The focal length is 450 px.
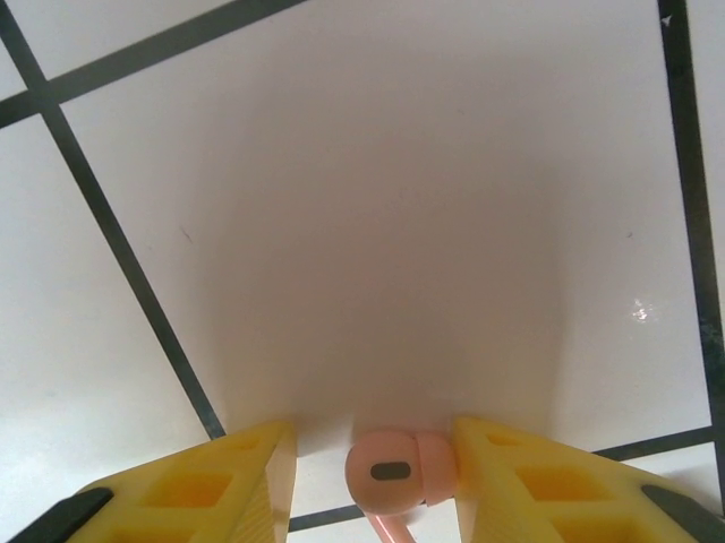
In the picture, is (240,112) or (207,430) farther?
(207,430)

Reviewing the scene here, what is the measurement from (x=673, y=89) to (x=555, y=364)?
5.1 centimetres

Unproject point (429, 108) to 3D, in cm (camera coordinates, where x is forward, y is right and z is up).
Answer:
(7.3, 1.1, 2.7)

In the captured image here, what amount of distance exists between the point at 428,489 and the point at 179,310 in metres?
0.06

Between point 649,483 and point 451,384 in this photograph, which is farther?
point 451,384

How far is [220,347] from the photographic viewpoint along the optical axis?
8.9 cm

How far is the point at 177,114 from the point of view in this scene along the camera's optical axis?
7.6 cm

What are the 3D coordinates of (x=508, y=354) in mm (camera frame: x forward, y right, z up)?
(86, 28, -15)

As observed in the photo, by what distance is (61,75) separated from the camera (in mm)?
75

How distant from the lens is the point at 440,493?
8.6cm

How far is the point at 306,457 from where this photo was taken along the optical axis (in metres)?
0.10

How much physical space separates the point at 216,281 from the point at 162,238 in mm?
13

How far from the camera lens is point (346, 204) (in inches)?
3.10

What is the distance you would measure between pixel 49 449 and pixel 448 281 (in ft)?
0.32

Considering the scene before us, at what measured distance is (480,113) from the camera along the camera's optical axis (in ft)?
0.24

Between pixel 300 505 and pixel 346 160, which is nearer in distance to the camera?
pixel 346 160

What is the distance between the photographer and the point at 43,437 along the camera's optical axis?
0.10 metres

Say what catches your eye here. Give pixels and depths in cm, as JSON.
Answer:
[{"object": "salmon-pink earbud", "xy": [398, 470], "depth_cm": 8.5}]
